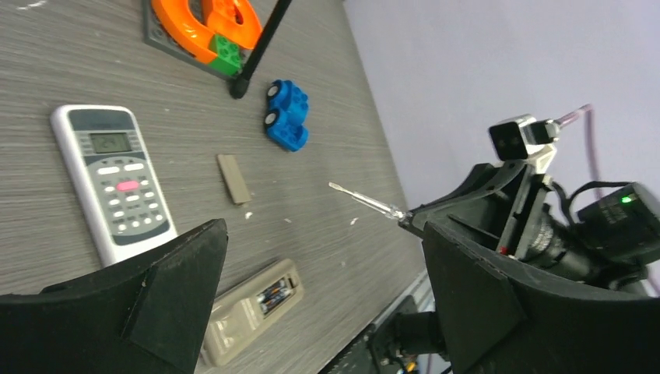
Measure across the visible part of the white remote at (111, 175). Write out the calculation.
Actual size ≈ 5.5 cm
Edge pixels: (75, 189), (150, 162)
Apparent size = √((150 − 75)² + (189 − 162)²) = 80 px
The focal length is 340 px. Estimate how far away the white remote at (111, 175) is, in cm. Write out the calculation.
Depth = focal length × actual size ÷ apparent size = 340 × 5.5 ÷ 80 = 23.4 cm
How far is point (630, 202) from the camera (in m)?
0.286
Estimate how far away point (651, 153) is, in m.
0.591
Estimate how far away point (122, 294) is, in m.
0.074
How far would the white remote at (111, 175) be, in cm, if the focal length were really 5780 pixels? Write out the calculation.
Depth = focal length × actual size ÷ apparent size = 5780 × 5.5 ÷ 80 = 397.4 cm
